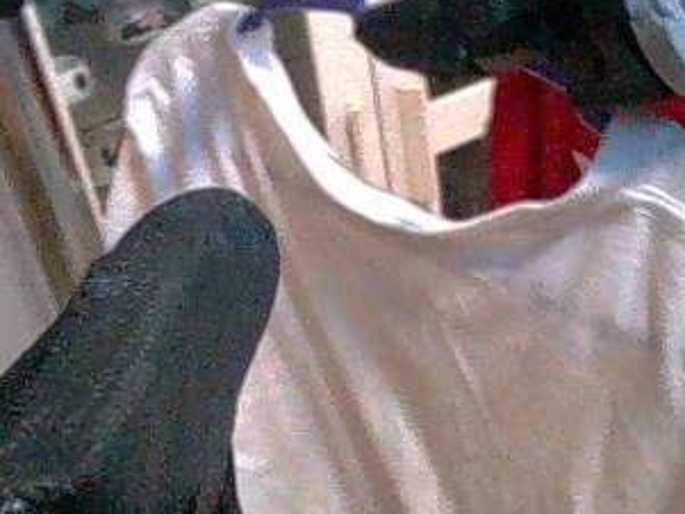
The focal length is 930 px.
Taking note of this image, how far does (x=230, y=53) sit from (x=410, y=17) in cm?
11.8

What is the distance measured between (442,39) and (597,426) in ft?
0.413

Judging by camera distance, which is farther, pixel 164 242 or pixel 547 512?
pixel 547 512

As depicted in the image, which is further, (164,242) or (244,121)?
(244,121)

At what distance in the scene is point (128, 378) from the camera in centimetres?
6.9

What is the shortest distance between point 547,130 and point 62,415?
45.0 cm

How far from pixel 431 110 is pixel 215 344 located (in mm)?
868

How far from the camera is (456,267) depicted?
0.301m

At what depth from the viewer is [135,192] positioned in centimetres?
38.9

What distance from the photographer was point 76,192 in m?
0.298

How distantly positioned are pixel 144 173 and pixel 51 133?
0.100m

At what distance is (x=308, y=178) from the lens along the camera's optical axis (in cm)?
33.9

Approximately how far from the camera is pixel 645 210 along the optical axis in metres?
0.252

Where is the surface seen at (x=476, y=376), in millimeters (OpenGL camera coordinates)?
(46, -40, -318)

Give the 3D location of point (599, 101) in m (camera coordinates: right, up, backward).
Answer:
(0.072, 0.043, -0.254)

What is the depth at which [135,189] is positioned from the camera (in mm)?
389

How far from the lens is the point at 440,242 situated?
0.299 metres

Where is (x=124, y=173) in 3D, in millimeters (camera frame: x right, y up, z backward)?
(-90, 35, -391)

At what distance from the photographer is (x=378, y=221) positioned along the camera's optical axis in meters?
0.314

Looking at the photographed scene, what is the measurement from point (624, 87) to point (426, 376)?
137 millimetres
